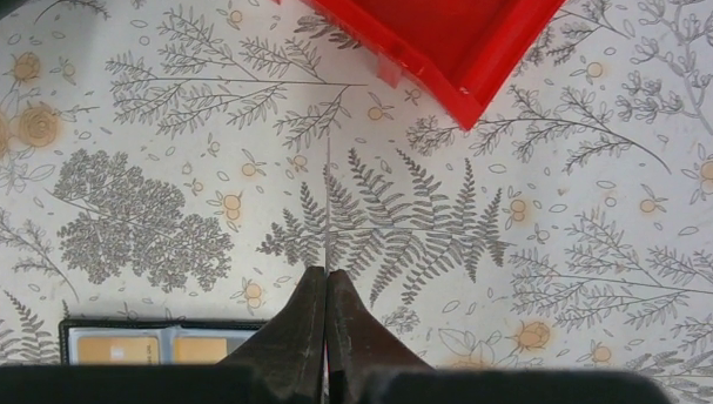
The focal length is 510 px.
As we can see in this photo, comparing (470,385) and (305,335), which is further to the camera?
(305,335)

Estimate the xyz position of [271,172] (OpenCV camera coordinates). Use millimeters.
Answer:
(-55, -19, 327)

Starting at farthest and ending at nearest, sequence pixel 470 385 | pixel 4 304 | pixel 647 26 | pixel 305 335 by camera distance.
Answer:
1. pixel 4 304
2. pixel 647 26
3. pixel 305 335
4. pixel 470 385

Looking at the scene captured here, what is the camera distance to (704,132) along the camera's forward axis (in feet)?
1.04

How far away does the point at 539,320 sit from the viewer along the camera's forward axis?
1.076 feet

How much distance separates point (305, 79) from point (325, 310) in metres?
0.24

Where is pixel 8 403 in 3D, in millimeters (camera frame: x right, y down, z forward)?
(-22, 13, 31)

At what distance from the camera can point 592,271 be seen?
325 mm

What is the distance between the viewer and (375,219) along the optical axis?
1.072ft

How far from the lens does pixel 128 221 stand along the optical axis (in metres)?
0.33

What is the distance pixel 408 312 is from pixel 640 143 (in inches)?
6.97

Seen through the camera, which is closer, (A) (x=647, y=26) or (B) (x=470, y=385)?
(B) (x=470, y=385)

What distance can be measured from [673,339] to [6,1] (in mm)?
412

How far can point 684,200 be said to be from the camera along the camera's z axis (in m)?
0.32

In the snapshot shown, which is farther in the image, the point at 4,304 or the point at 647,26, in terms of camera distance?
the point at 4,304

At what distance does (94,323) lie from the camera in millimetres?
332

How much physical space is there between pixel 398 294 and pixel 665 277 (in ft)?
0.55

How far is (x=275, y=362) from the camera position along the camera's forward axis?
79mm

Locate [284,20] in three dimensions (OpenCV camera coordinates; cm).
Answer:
(-4.6, -11.4, 32.1)

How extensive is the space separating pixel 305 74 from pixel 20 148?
0.20 m

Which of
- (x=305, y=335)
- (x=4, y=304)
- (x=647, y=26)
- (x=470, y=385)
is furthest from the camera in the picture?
(x=4, y=304)

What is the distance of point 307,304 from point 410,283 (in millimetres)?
226

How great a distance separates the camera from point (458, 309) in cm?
32.9
